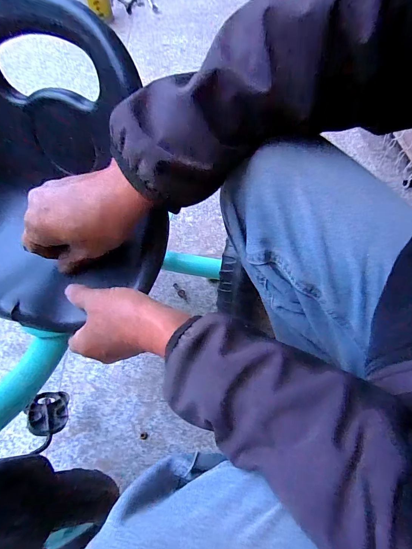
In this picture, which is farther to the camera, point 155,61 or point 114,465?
point 155,61

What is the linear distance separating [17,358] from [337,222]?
0.63 meters

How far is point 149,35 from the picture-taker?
4.396ft

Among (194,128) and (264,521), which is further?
(194,128)

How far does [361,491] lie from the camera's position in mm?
153

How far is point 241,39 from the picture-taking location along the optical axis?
0.736 feet

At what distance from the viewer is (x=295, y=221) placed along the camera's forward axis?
266mm

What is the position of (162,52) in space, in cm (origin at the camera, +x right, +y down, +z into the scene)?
(-15.9, -84.3, 127.8)

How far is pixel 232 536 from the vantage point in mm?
153

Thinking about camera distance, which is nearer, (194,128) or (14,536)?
(194,128)

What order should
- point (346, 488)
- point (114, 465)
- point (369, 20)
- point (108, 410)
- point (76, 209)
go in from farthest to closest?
point (108, 410) → point (114, 465) → point (76, 209) → point (369, 20) → point (346, 488)

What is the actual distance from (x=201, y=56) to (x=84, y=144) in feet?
3.87

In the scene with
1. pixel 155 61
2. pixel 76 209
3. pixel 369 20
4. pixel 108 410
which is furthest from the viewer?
pixel 155 61

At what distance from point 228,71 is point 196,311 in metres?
0.47

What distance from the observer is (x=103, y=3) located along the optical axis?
1.35 metres

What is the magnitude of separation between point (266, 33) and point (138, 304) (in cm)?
21.6

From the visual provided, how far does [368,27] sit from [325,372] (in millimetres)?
232

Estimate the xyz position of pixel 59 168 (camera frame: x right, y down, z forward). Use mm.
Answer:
(-163, -116, 369)

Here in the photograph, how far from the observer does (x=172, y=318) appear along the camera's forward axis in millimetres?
257

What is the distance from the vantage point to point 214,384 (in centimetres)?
20.8

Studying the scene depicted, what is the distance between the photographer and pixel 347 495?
15.5cm

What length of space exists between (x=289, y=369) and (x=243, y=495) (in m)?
0.09

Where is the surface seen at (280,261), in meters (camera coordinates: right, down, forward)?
(0.073, -0.011, 0.288)
